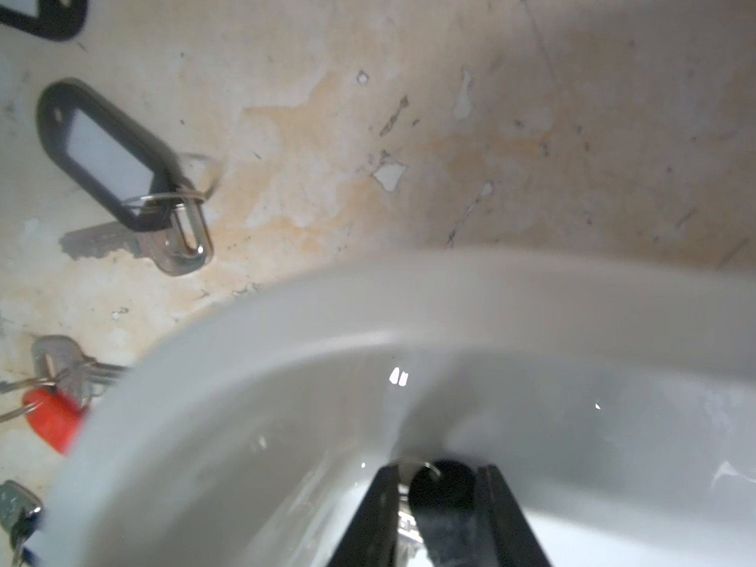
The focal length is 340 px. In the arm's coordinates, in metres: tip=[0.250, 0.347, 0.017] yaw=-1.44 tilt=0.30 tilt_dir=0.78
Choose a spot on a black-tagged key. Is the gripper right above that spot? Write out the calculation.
Black-tagged key: at (114, 157)
Spot straight below the gripper: (425, 487)
Error right in the image ≈ -0.090 m
Error up in the image ≈ 0.084 m
Image right, in the arm's axes = (cos(yaw), sin(yaw)) = (cos(-1.44), sin(-1.44)) = (0.130, -0.991)
Image up, in the arm's axes = (-sin(yaw), cos(yaw)) = (0.991, 0.130)
Move = error right × image right + error up × image up = -0.090 × (0.130, -0.991) + 0.084 × (0.991, 0.130) = (0.072, 0.100) m
Target = tip + move = (0.250, 0.347) + (0.072, 0.100) = (0.322, 0.447) m
Length of the move = √(0.072² + 0.100²) = 0.123 m
Lined up (within 0.02 m)? 0.123 ≥ 0.02, so no
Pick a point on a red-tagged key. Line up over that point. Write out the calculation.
Red-tagged key: at (53, 418)
Spot straight below the gripper: (425, 487)
Error right in the image ≈ -0.136 m
Error up in the image ≈ 0.003 m
Image right, in the arm's axes = (cos(yaw), sin(yaw)) = (cos(-1.44), sin(-1.44)) = (0.130, -0.991)
Image up, in the arm's axes = (-sin(yaw), cos(yaw)) = (0.991, 0.130)
Move = error right × image right + error up × image up = -0.136 × (0.130, -0.991) + 0.003 × (0.991, 0.130) = (-0.015, 0.135) m
Target = tip + move = (0.250, 0.347) + (-0.015, 0.135) = (0.235, 0.482) m
Length of the move = √((-0.015)² + 0.135²) = 0.136 m
Lined up to begin with (within 0.02 m)? 0.136 ≥ 0.02, so no
